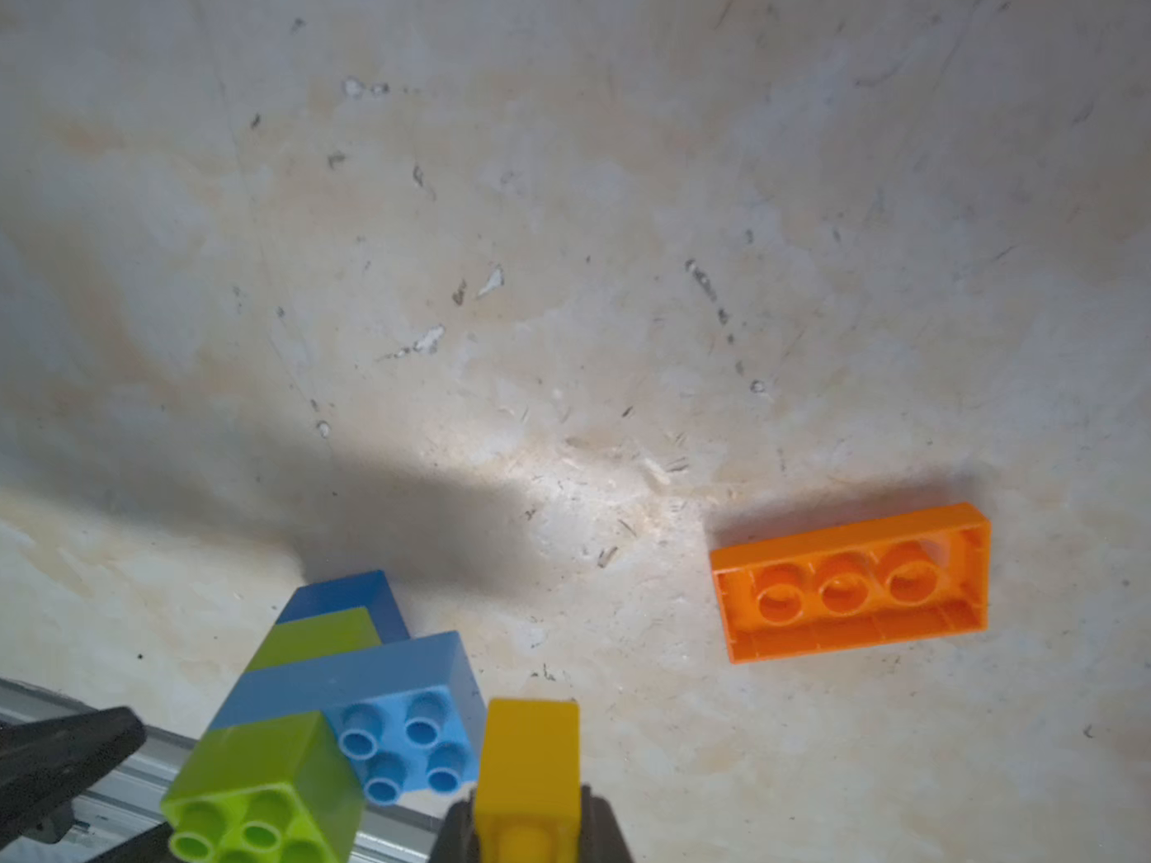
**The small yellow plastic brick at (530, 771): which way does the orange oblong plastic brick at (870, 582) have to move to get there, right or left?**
left

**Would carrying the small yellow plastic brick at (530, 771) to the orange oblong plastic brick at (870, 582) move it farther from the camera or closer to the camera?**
farther

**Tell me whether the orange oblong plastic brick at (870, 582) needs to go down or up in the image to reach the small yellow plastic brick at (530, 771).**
down

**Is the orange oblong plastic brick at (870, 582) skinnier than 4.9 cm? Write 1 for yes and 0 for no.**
1

